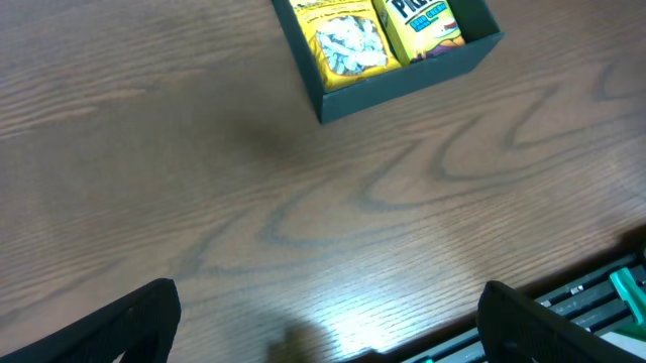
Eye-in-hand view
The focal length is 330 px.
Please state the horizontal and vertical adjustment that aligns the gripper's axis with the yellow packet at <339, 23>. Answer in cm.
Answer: Right 1.6 cm, then up 7.1 cm.
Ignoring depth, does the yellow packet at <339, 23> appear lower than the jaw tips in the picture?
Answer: No.
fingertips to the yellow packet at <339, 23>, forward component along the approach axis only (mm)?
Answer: 345 mm.
